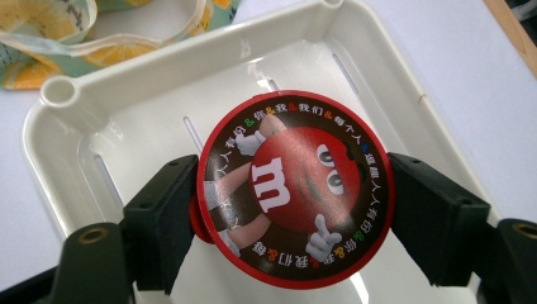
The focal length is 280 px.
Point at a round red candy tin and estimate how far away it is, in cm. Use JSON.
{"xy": [296, 193], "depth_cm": 8.8}
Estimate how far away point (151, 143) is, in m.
0.168
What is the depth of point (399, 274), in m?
0.180
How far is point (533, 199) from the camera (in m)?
0.221
